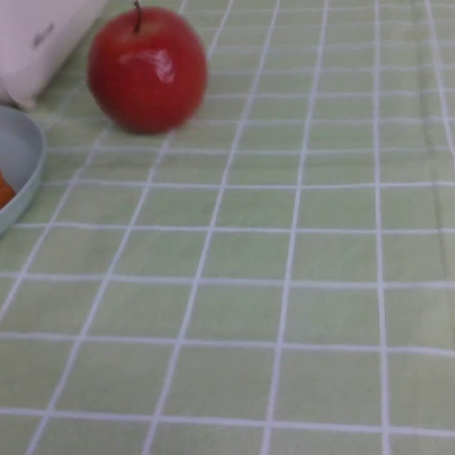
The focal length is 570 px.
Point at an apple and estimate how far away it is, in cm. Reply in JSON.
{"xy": [147, 70], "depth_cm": 36.4}
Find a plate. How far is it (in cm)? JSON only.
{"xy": [14, 158], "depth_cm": 38.9}
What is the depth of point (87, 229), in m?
0.337
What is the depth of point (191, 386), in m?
0.255
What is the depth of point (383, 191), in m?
0.347
